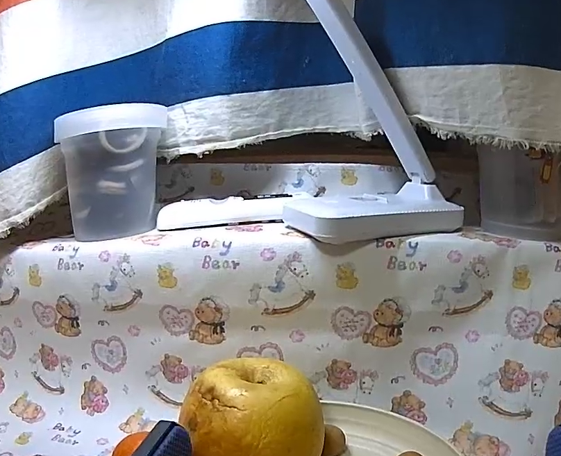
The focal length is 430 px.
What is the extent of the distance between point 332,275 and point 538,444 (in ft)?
0.655

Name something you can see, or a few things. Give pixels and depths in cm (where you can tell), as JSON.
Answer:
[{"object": "lit white desk lamp", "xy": [370, 212], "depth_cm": 28.8}, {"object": "bear-print worktop", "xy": [440, 318], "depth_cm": 28.8}, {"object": "striped cloth", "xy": [160, 5], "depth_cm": 35.4}, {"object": "clear cup", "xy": [522, 200]}, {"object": "lidded plastic tub", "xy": [111, 172], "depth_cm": 32.9}]

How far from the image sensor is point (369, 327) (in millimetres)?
296

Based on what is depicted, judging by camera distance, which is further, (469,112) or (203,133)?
(203,133)

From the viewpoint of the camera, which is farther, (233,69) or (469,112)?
(233,69)

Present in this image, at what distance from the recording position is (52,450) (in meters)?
0.268

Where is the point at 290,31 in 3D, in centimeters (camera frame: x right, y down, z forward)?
(0.1, -18.2, 36.7)

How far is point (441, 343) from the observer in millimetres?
290

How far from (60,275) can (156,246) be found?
0.311 feet

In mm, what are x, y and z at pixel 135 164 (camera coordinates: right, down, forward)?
(-121, -55, 339)

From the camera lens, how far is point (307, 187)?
40.4cm

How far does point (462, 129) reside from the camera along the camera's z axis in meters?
0.272

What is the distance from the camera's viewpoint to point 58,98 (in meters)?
0.346

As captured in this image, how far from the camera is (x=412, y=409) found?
0.289 meters

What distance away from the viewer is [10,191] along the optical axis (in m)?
0.316

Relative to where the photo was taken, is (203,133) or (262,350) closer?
(262,350)

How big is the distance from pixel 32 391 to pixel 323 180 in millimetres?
345

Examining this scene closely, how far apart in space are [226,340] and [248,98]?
0.656ft
